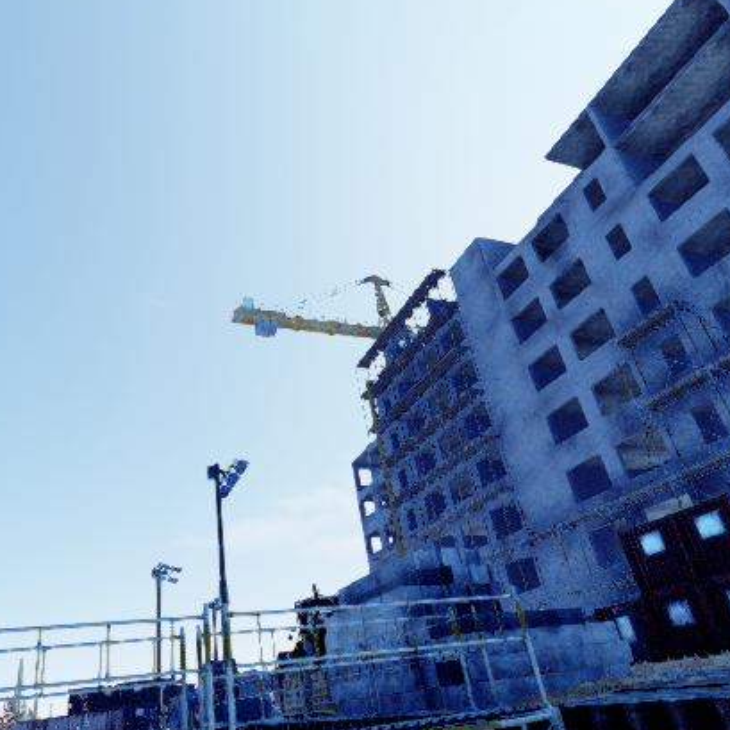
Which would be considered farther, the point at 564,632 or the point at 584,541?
the point at 584,541

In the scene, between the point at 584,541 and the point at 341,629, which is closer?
the point at 341,629

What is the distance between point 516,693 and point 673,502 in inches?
1163

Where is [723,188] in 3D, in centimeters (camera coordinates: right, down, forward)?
(1756, -857, 3188)

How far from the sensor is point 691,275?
107 feet

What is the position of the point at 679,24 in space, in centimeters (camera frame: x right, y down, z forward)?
(1755, -1921, 3694)

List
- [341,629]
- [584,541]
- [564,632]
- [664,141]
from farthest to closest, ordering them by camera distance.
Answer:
[664,141]
[584,541]
[341,629]
[564,632]

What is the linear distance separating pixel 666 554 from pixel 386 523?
39.1m

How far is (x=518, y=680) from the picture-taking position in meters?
9.72

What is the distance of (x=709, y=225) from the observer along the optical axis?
33.5 metres

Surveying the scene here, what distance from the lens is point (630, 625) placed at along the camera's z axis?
78.9ft

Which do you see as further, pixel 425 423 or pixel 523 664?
pixel 425 423

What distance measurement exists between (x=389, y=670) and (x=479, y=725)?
18.6 ft

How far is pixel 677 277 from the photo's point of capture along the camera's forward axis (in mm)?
33406

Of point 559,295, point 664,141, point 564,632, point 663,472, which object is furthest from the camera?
point 559,295

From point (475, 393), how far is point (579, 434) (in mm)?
9908

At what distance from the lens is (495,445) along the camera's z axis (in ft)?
146

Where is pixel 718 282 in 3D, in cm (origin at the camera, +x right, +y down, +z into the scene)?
(1730, -385, 3145)

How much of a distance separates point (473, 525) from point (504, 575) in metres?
7.56

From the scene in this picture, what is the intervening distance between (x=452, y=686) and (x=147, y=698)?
68.3 meters

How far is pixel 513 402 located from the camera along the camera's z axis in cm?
4333

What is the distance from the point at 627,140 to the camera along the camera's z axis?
125 ft

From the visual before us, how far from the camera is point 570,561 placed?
3715cm
